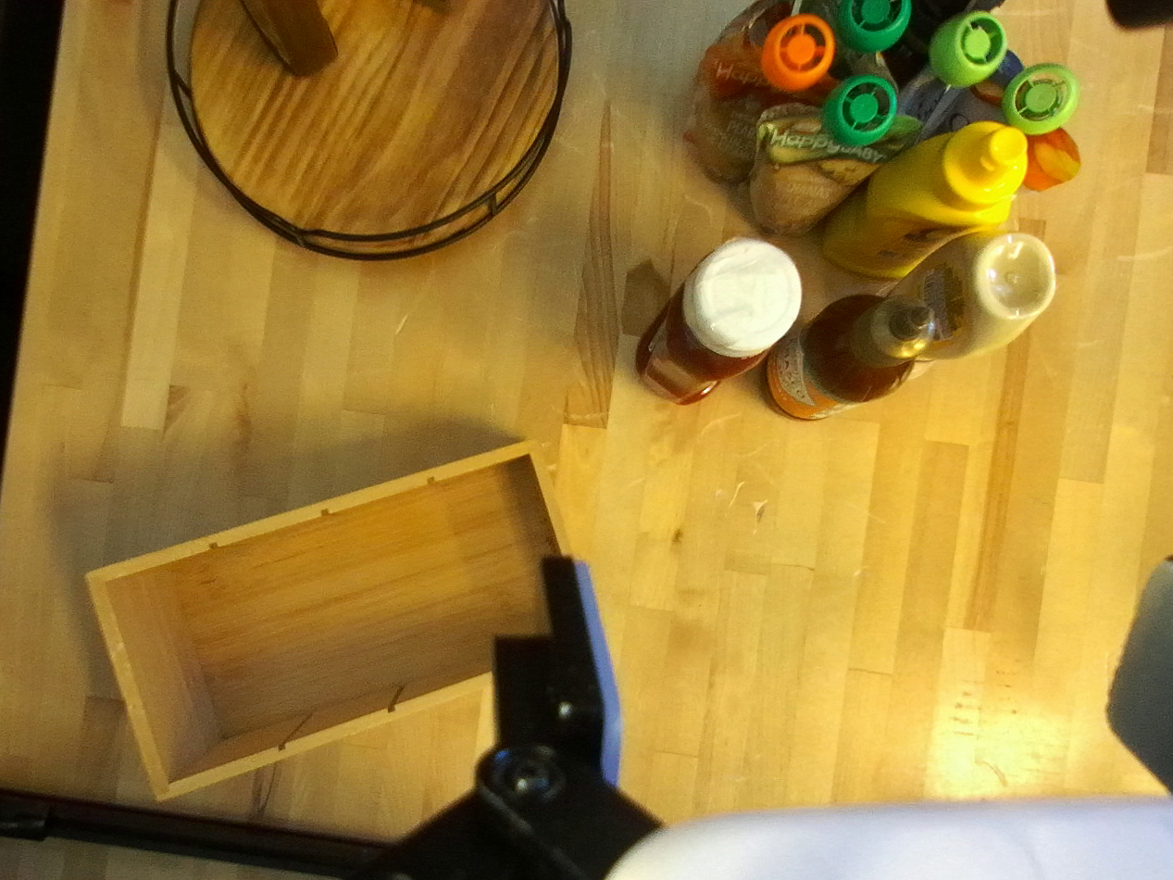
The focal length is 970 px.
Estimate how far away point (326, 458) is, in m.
0.622
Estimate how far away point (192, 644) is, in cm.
60.4
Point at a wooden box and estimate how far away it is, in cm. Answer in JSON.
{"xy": [303, 623], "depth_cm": 61.4}
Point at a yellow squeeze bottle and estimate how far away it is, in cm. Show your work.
Location: (939, 193)
Edges: (902, 153), (948, 240)
Apparent size = √((948 − 902)² + (240 − 153)²) = 98 px
True size ≈ 5.3 cm
Depth = focal length × true size / apparent size = 970 × 5.3 / 98 = 52.5 cm
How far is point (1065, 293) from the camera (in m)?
0.606
